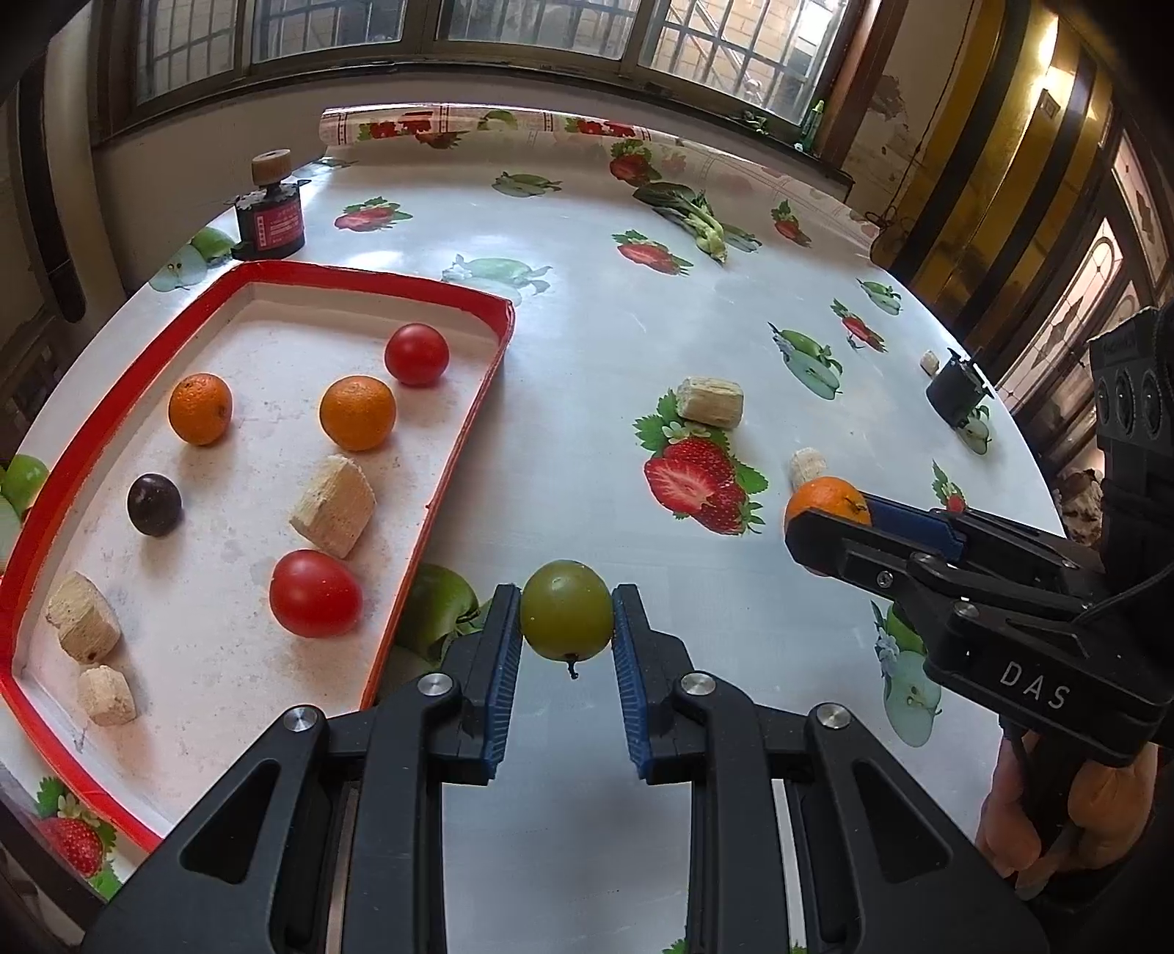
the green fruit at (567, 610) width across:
2.7cm
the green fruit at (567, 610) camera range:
11.0cm
